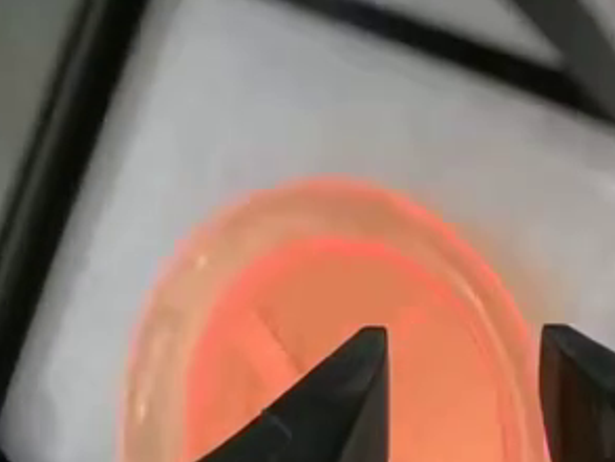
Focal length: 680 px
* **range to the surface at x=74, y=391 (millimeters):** 316
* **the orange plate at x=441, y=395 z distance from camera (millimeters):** 199
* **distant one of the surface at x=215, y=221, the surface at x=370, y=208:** surface at x=215, y=221
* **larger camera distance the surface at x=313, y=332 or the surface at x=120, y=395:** surface at x=120, y=395
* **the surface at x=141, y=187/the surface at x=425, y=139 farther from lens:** surface at x=141, y=187
